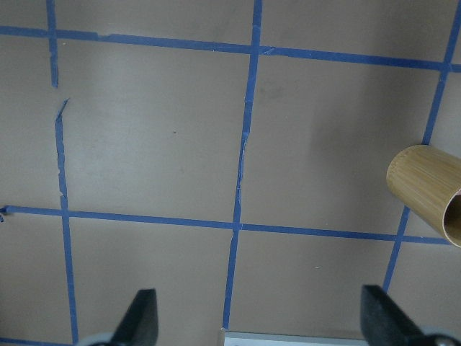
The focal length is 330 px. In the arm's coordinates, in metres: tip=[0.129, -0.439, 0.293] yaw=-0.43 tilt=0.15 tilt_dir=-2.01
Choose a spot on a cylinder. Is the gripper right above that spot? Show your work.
Cylinder: at (423, 176)
Going straight down, the gripper lands at: (242, 159)
Error right in the picture ≈ 0.206 m
Error up in the picture ≈ -0.010 m
Picture right, in the arm's axes = (cos(yaw), sin(yaw)) = (cos(-0.43), sin(-0.43)) = (0.909, -0.417)
Picture up, in the arm's axes = (-sin(yaw), cos(yaw)) = (0.417, 0.909)
Move = error right × picture right + error up × picture up = 0.206 × (0.909, -0.417) + (-0.010) × (0.417, 0.909) = (0.183, -0.095) m
New position = tip + move = (0.129, -0.439) + (0.183, -0.095) = (0.312, -0.534) m
Length of the move = √(0.183² + (-0.095)²) = 0.206 m
Lined up (within 0.02 m)? 0.206 ≥ 0.02, so no
